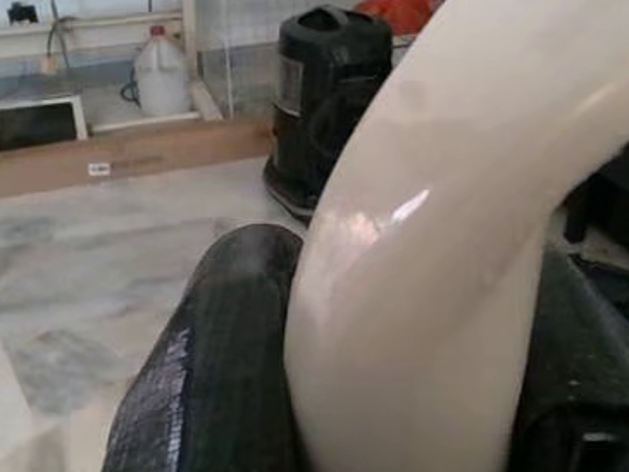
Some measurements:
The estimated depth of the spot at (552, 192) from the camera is 6.8cm.
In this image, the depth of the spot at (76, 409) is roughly 106.3cm.
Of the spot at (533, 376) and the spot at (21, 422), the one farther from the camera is the spot at (21, 422).
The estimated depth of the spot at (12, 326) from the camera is 122.0cm.
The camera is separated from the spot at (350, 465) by 6.1cm.
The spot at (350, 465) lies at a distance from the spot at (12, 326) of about 128.7cm.
